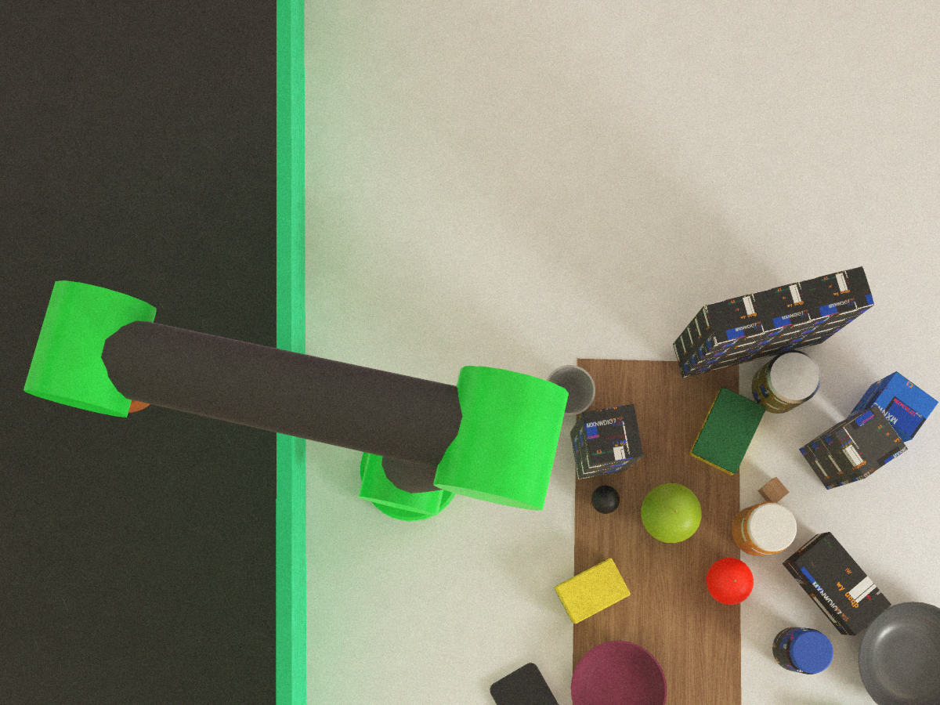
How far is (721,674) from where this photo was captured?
189.3 cm

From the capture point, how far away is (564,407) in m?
1.329

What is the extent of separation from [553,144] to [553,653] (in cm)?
74.1

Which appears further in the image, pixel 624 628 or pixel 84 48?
pixel 84 48

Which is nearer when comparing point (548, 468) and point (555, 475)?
point (548, 468)

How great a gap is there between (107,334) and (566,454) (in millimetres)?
776

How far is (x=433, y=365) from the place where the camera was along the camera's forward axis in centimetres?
197.2

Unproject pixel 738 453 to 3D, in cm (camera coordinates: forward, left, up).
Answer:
(192.0, -37.8, -14.2)

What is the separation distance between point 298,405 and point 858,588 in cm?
90.2

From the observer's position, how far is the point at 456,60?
80.91 inches

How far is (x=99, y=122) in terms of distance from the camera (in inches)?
119.10

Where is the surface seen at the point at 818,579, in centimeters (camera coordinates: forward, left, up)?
(184.6, -47.2, -30.7)

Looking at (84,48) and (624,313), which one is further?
(84,48)

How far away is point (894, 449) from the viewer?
1.762 metres

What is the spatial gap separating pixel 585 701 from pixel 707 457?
379mm

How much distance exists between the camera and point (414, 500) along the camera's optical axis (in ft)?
5.807

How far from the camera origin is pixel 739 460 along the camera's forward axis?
191.8cm
